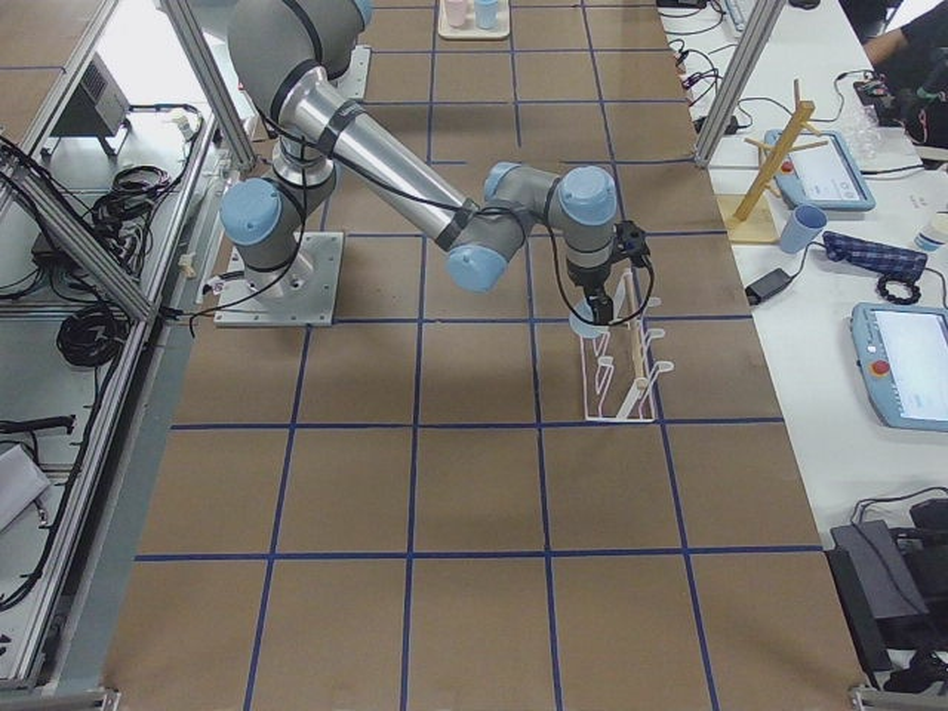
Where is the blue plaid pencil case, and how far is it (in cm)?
(848, 251), 131.4 cm
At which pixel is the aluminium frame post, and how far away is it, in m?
(748, 52), 1.142 m
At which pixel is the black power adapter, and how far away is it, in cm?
(766, 286), 128.3 cm
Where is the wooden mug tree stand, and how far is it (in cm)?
(753, 217), 140.1 cm
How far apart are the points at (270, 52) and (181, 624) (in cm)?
87.2
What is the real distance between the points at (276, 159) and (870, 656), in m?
1.330
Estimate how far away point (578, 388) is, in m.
1.097
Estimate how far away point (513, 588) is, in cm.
91.6
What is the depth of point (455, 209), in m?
0.731
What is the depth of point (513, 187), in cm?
79.0
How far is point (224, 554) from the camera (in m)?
0.945
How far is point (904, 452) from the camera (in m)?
1.102
